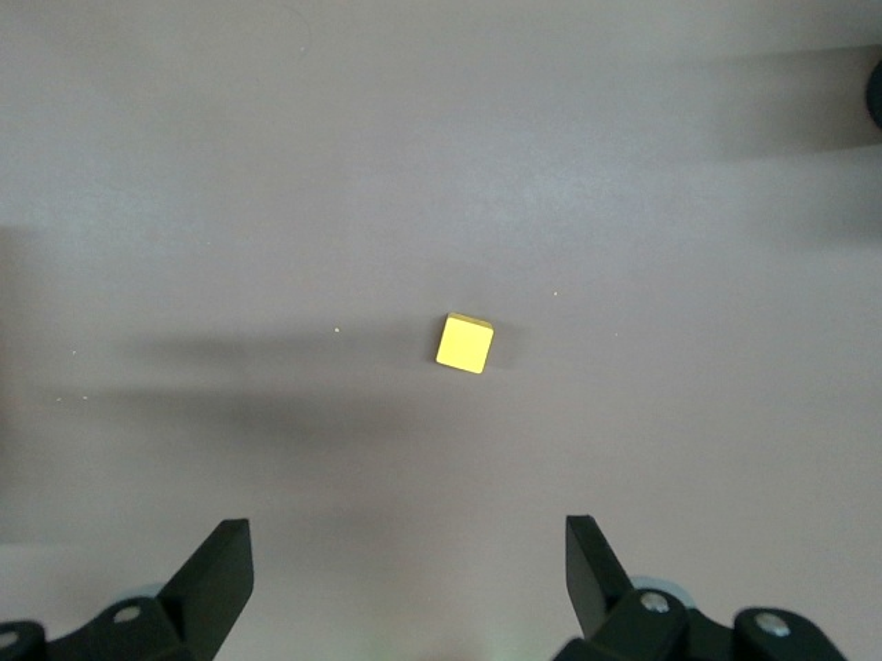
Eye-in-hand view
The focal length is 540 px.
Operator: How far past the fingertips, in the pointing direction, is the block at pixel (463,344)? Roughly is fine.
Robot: 40 centimetres along the approach axis.
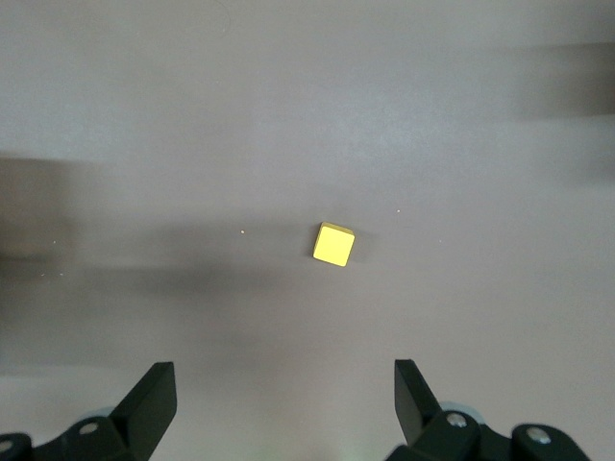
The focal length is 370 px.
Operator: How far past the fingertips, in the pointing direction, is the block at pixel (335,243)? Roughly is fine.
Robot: 39 centimetres along the approach axis.
